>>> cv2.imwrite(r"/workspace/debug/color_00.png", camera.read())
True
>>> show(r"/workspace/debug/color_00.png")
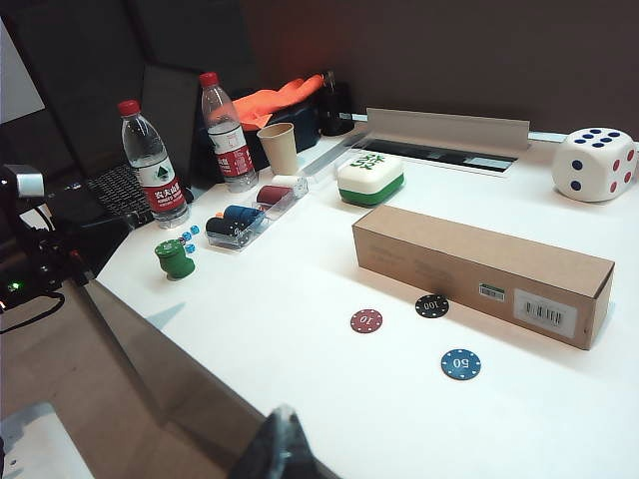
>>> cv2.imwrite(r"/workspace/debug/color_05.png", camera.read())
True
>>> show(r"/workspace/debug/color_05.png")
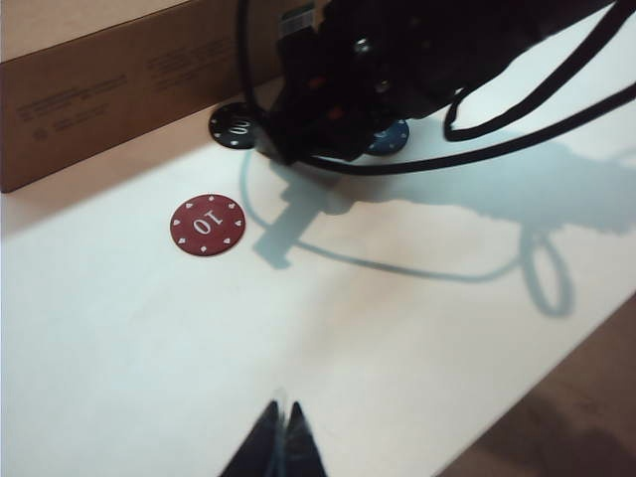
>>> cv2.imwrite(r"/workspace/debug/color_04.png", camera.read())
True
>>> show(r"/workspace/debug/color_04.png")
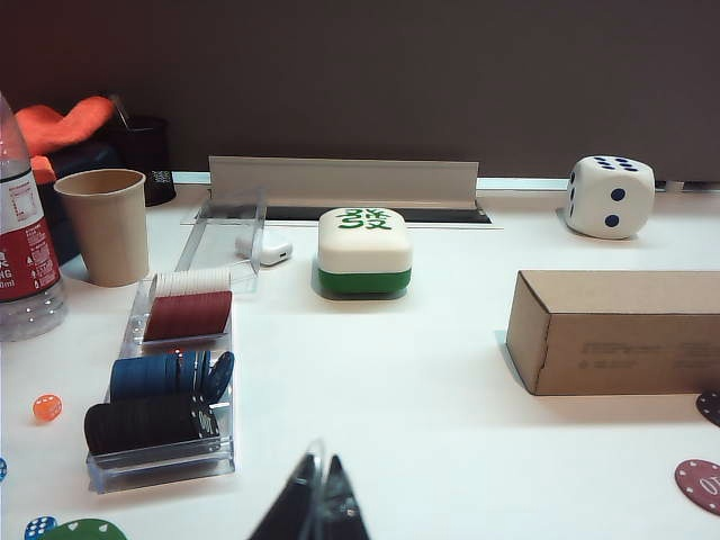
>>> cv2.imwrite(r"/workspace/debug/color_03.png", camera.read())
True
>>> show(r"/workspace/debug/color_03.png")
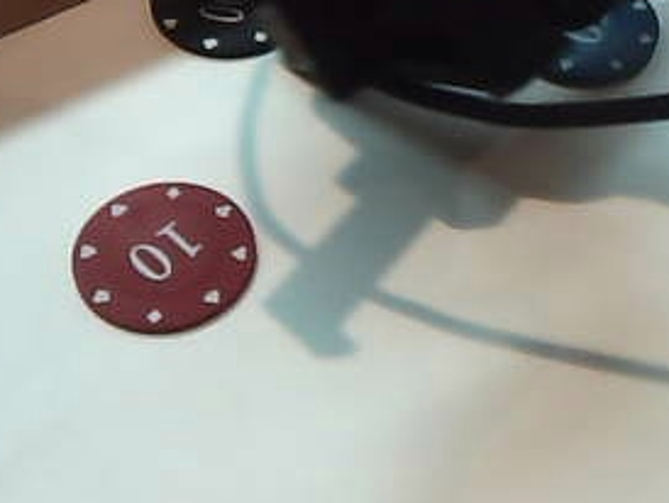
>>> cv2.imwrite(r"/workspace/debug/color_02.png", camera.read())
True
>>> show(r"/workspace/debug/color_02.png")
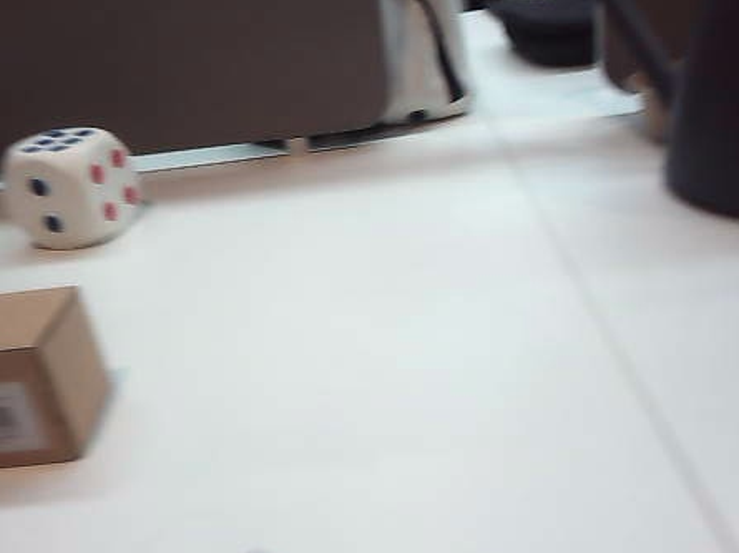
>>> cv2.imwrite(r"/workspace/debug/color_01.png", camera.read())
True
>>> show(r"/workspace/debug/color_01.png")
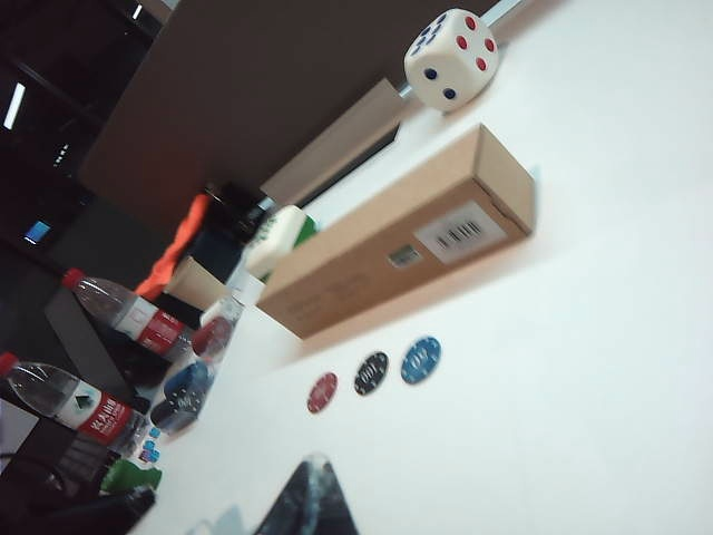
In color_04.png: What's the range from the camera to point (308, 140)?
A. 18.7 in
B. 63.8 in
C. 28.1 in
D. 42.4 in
C. 28.1 in
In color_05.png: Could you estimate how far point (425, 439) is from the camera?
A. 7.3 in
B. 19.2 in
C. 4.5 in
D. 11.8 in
A. 7.3 in
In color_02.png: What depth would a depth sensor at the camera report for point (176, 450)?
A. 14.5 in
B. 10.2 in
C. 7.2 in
A. 14.5 in
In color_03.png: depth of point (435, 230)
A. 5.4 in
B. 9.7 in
B. 9.7 in
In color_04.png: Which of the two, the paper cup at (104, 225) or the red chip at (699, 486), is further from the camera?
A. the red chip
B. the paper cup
B. the paper cup
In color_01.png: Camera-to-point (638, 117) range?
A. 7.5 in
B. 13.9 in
B. 13.9 in
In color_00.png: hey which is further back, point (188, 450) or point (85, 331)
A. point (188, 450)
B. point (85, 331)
B. point (85, 331)
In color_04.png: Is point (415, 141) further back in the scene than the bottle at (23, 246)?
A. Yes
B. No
A. Yes
